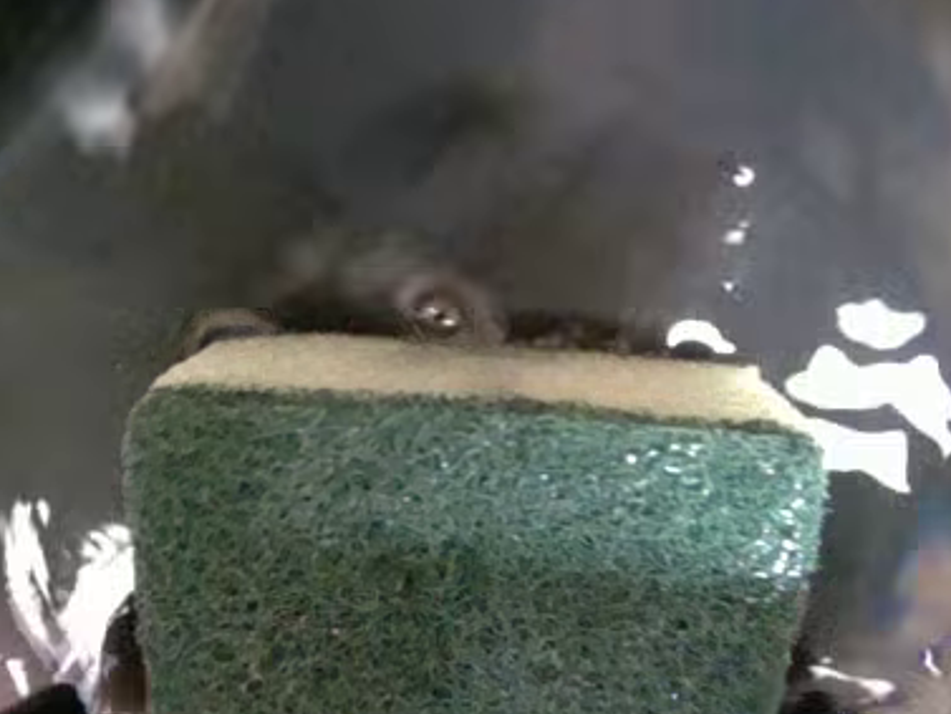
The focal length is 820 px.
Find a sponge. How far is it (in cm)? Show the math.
Location: (472, 644)
Opposite edges: (140, 614), (803, 614)
Span in the image = 803 - 140 = 663 px
Real span ~ 6.2 cm
Distance from the camera = focal length * real span / span in the image = 820 * 6.2 / 663 = 7.7 cm
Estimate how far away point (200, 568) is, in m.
0.07
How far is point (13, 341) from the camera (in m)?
0.10
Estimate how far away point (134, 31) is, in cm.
8.7
